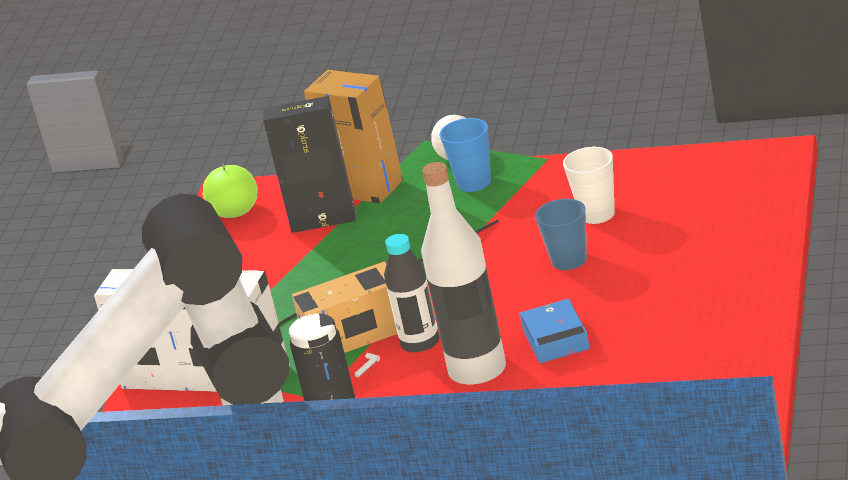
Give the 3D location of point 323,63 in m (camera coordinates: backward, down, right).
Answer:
(-6.215, -0.400, -0.228)

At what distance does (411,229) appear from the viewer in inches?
151.47

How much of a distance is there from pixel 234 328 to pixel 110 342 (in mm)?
173

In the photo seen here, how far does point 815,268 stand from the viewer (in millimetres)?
5138

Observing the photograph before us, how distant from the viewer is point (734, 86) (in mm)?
5602

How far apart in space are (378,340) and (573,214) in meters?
0.318

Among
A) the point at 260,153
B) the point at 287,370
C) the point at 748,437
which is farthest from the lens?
the point at 260,153

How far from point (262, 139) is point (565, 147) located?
0.701 metres

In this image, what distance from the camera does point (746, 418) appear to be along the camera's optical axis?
312.1cm

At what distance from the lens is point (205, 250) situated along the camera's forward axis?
3233mm

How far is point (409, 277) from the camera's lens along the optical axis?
138.84 inches

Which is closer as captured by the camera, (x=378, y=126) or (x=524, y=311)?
(x=524, y=311)

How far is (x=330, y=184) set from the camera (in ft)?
12.669

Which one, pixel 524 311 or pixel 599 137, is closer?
pixel 524 311

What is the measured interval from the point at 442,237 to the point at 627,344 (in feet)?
0.970

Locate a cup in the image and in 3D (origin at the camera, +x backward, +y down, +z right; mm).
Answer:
(564, 232), at (-3642, -10, 187)

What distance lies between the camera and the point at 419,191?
3.932 m

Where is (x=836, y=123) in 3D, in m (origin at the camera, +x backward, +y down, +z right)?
(-5.570, -0.237, 0.838)
